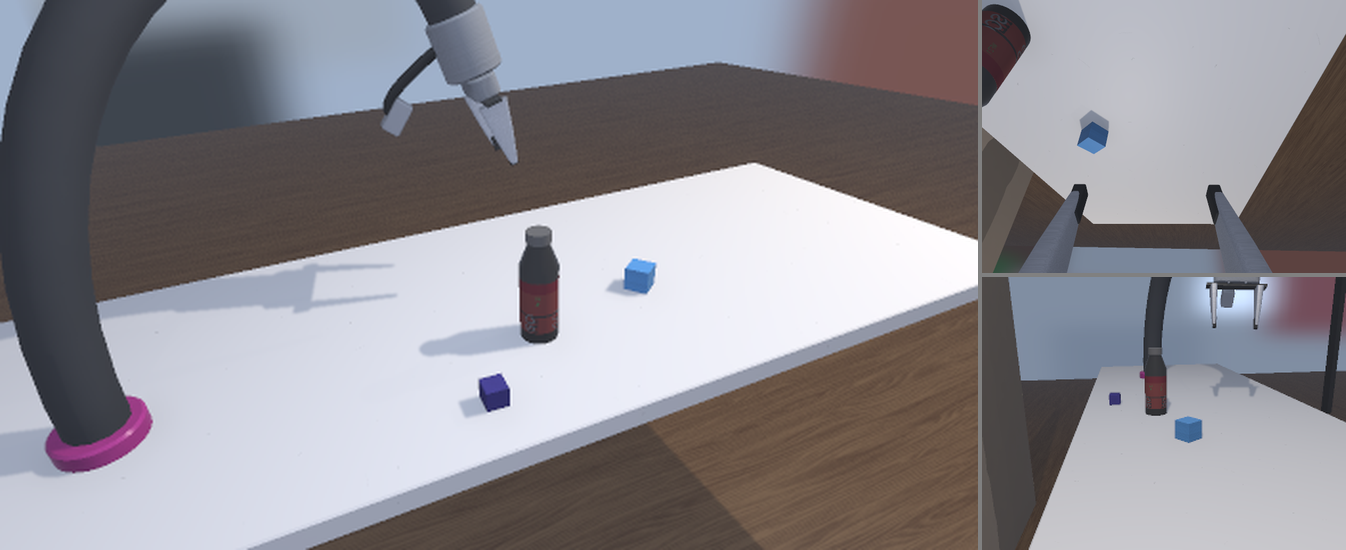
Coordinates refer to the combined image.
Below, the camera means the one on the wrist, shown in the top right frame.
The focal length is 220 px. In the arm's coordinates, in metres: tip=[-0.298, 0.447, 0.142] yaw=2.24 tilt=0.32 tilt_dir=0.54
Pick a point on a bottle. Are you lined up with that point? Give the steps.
Bottle: pixel (982, 59)
Where the gripper would land: (1155, 41)
Gap right in the picture ≈ -0.143 m
Gap up in the picture ≈ 0.020 m (measured in the arm's xy plane; from this camera angle, the point appears below the landing spot)
Picture right, in the arm's axes = (cos(yaw), sin(yaw)) = (cos(2.24), sin(2.24)) = (-0.620, 0.784)
Picture up, in the arm's axes = (-sin(yaw), cos(yaw)) = (-0.784, -0.620)
Move = gap right × picture right + gap up × picture up = -0.143 × (-0.620, 0.784) + 0.020 × (-0.784, -0.620) = (0.073, -0.125) m
New position = tip + move = (-0.298, 0.447) + (0.073, -0.125) = (-0.225, 0.322) m
Distance to move = √(0.073² + (-0.125)²) = 0.145 m
Lined up (within 0.02 m)? 0.145 ≥ 0.02, so no
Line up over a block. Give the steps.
Block: pixel (1093, 138)
Where the gripper would land: (1155, 41)
Gap right in the picture ≈ -0.093 m
Gap up in the picture ≈ -0.145 m
Picture right, in the arm's axes = (cos(yaw), sin(yaw)) = (cos(2.24), sin(2.24)) = (-0.620, 0.784)
Picture up, in the arm's axes = (-sin(yaw), cos(yaw)) = (-0.784, -0.620)
Move = gap right × picture right + gap up × picture up = -0.093 × (-0.620, 0.784) + (-0.145) × (-0.784, -0.620) = (0.171, 0.017) m
New position = tip + move = (-0.298, 0.447) + (0.171, 0.017) = (-0.127, 0.464) m
Distance to move = √(0.171² + 0.017²) = 0.172 m
Already lined up (within 0.02 m)? 0.172 ≥ 0.02, so no
